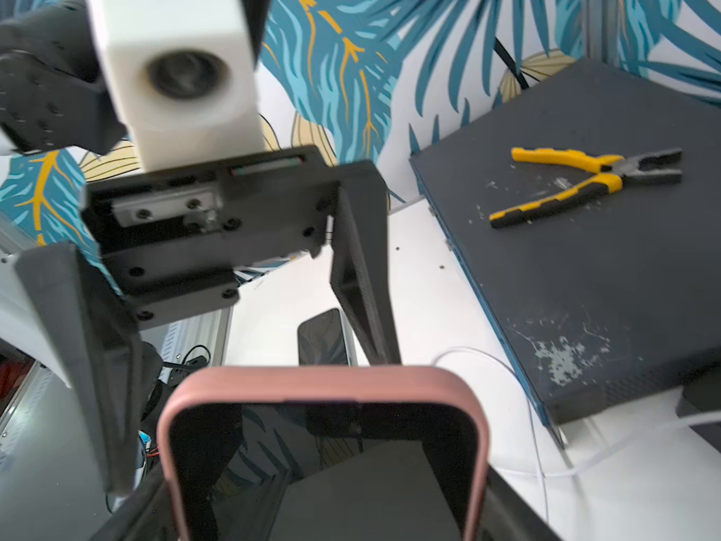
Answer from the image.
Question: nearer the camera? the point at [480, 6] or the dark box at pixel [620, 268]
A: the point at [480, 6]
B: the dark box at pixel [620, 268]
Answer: B

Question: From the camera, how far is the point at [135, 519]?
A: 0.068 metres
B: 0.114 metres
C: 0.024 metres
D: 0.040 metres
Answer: A

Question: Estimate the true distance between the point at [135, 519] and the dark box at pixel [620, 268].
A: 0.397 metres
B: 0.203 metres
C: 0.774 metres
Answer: A

